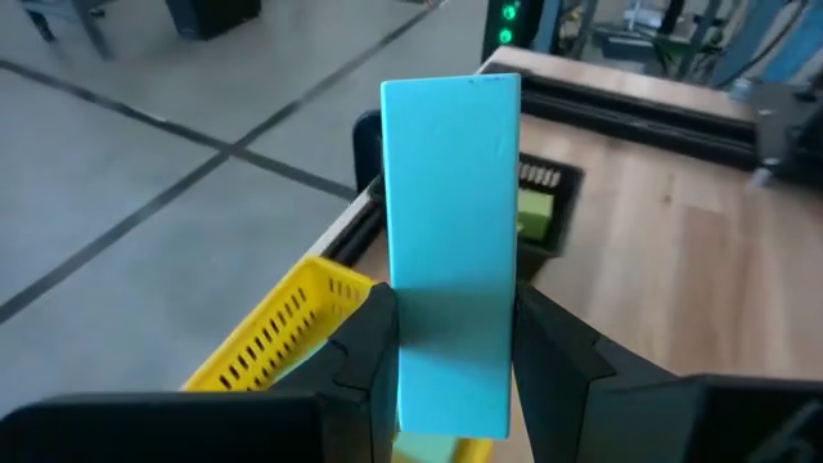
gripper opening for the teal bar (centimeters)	2.9
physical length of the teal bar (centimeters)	8.7
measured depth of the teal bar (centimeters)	9.4
